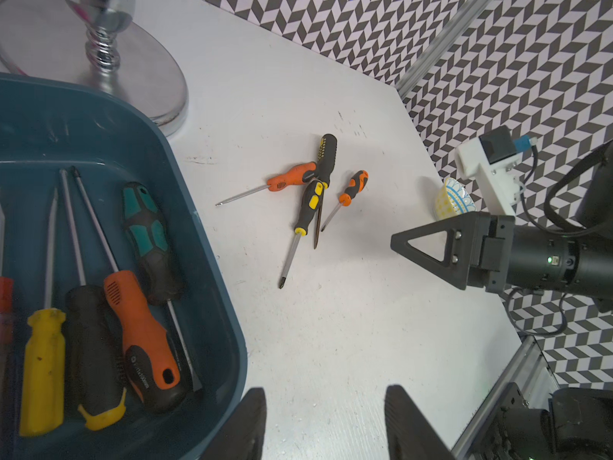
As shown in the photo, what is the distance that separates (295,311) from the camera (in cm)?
28.9

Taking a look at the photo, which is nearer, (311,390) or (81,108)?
(81,108)

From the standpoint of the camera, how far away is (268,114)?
0.41m

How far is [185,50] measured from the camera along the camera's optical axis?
0.37 metres

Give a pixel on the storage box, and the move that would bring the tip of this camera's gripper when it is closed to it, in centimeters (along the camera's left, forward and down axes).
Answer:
[202, 246], offset (7.8, 9.7, -4.3)

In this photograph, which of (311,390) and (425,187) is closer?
(311,390)

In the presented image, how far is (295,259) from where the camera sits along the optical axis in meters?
0.32

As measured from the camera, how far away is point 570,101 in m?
0.54

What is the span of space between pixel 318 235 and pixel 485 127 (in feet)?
1.93

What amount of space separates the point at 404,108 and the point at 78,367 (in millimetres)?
840

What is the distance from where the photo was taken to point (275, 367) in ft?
0.82

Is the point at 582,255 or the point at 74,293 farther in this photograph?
the point at 582,255

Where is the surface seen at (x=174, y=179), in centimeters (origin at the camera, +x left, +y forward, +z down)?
(10.1, 20.2, -3.5)

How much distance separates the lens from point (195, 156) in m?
0.30

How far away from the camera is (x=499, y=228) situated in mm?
215

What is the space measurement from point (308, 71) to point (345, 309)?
0.46m

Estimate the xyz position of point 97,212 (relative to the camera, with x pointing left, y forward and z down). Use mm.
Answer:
(177, 222, -13)

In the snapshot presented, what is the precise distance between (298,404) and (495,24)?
33.64 inches
